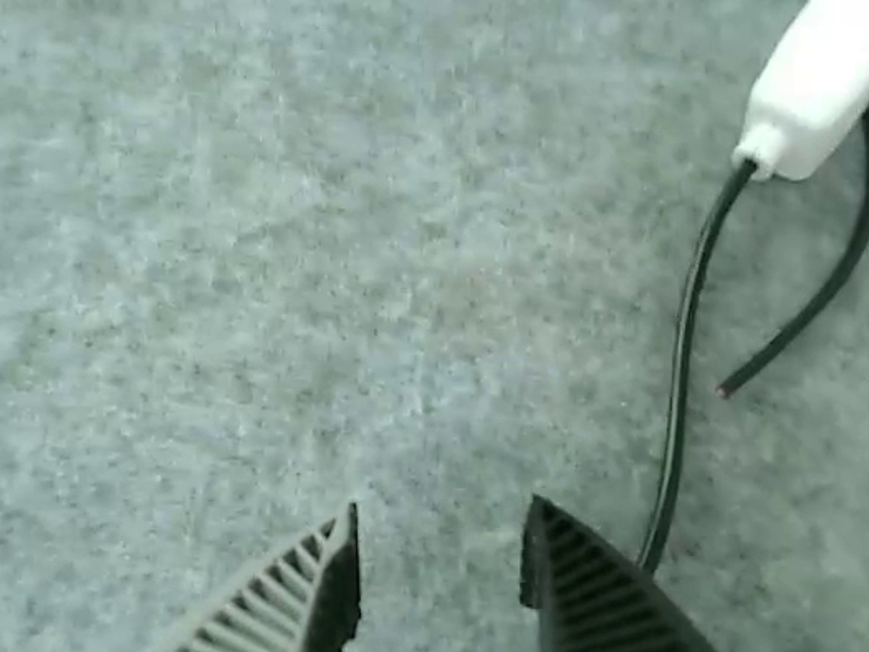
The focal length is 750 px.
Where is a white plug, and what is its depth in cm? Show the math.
Pixel: (825, 73)
Edges: (779, 45), (867, 104)
Apparent size = √((867 − 779)² + (104 − 45)²) = 106 px
Actual size ≈ 2.1 cm
Distance from the camera = focal length × actual size / apparent size = 750 × 2.1 / 106 = 14.9 cm
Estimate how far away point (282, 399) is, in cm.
15.8
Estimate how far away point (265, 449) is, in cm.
15.6
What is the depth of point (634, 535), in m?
0.150
